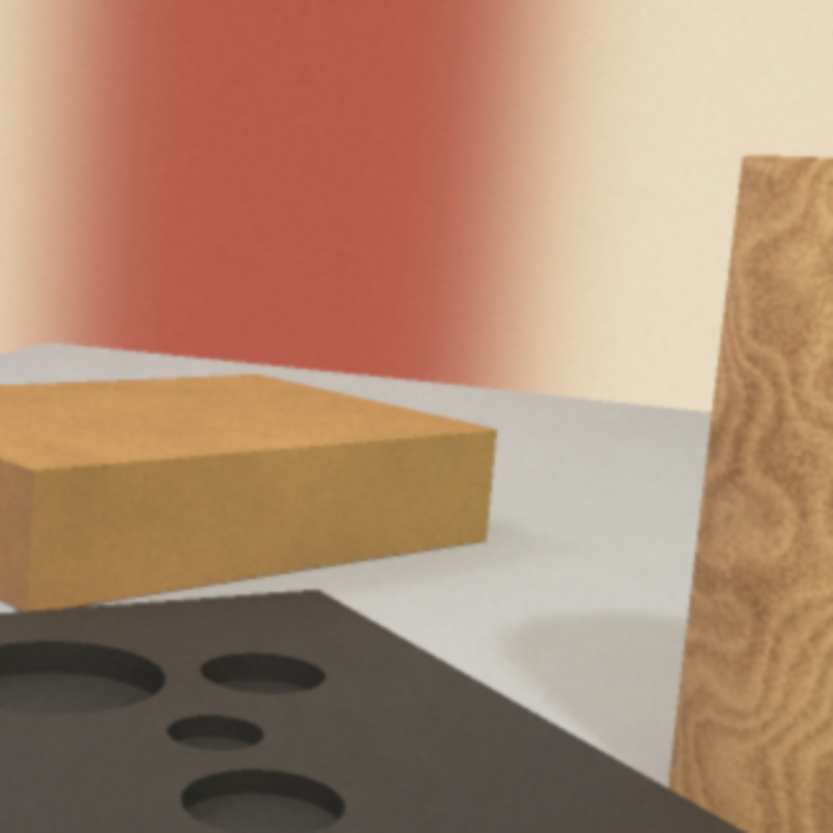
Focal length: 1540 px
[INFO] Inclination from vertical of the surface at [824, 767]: 0°
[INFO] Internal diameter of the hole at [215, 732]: 1 in
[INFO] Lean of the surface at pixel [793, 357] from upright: 0°
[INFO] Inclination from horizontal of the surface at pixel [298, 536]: 90°
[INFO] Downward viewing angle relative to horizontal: 9°
